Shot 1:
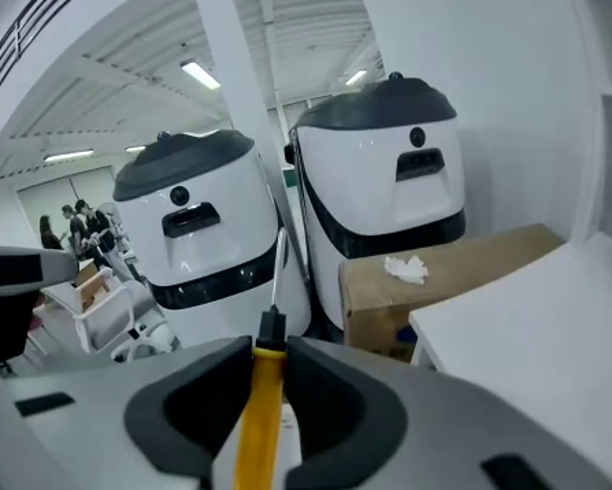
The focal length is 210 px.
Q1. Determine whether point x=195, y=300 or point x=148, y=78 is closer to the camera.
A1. point x=195, y=300

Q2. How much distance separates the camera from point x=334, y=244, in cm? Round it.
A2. 67

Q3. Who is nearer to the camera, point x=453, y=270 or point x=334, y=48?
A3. point x=453, y=270

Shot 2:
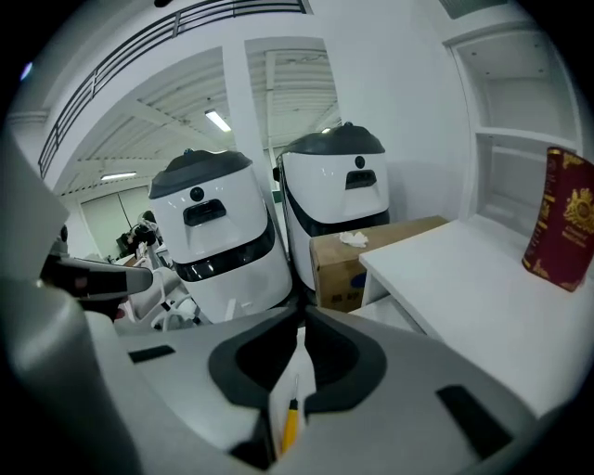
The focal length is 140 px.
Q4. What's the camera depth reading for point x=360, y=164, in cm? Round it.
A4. 53

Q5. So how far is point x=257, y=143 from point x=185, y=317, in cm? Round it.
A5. 167

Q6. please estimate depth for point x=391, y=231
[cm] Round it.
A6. 43

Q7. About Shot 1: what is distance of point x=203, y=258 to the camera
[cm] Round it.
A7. 57

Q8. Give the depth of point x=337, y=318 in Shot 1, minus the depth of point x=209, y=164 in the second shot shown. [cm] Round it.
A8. 39

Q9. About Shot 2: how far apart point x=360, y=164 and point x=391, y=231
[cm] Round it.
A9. 31

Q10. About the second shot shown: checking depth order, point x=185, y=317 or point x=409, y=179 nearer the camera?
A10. point x=409, y=179

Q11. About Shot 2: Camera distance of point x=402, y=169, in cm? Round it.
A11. 66

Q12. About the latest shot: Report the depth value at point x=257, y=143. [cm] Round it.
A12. 104

